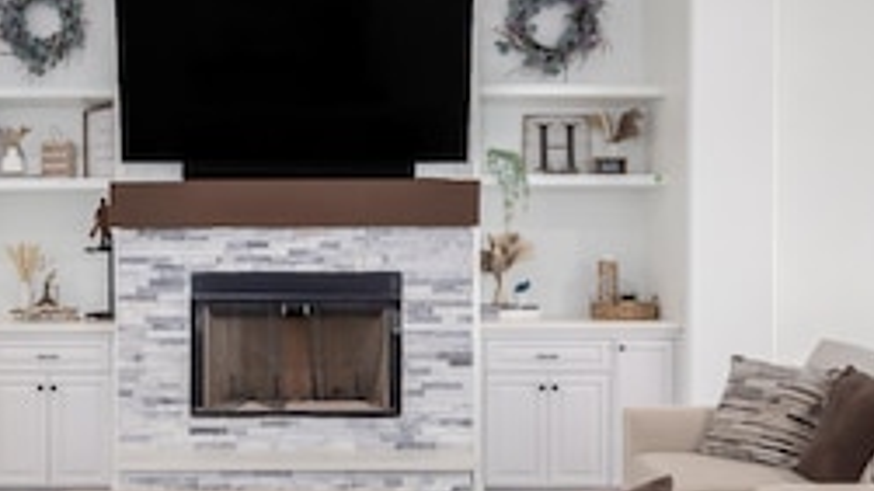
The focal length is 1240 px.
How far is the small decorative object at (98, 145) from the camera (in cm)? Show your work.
Endpoints: (100, 102), (100, 178)
Physical span ≈ 38.1 cm
Span in the image = 178 − 102 = 76 px
Distance from the camera = focal length × physical span / span in the image = 1240 × 38.1 / 76 = 621.6 cm
